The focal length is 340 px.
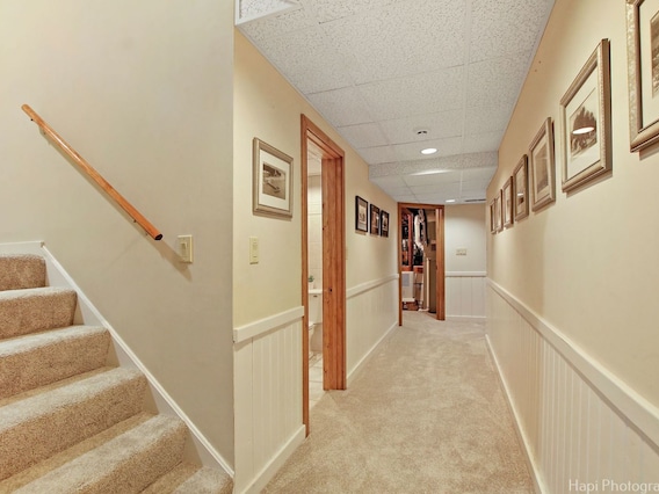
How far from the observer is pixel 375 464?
6.44 feet

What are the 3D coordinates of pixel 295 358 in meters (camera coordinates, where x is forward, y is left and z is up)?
(2.14, 0.22, -0.71)

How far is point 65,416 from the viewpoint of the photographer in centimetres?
136

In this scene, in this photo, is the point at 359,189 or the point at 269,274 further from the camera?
the point at 359,189

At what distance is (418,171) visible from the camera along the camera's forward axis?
3824mm

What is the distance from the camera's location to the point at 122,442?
1.46m

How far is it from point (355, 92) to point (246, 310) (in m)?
1.54

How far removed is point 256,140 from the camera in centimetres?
172

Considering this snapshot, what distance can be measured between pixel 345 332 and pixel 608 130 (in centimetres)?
241

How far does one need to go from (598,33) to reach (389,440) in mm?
2260

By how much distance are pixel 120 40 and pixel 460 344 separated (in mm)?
4723

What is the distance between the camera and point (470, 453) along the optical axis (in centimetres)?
209

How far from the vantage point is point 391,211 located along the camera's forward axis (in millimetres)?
5494

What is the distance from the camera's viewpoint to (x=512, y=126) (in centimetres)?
262

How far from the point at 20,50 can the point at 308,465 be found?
3121 mm

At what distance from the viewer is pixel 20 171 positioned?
2064 millimetres

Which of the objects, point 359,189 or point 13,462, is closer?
point 13,462

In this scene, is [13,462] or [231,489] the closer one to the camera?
[13,462]

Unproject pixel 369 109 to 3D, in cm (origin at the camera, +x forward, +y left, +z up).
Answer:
(247, -28, 99)

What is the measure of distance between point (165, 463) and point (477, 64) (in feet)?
8.42

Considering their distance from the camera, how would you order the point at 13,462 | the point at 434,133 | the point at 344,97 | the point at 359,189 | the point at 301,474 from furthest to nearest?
the point at 359,189 > the point at 434,133 > the point at 344,97 > the point at 301,474 > the point at 13,462

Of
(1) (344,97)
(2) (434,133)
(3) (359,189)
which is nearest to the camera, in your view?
(1) (344,97)

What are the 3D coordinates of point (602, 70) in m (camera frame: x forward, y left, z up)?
(0.98, -0.75, 0.49)
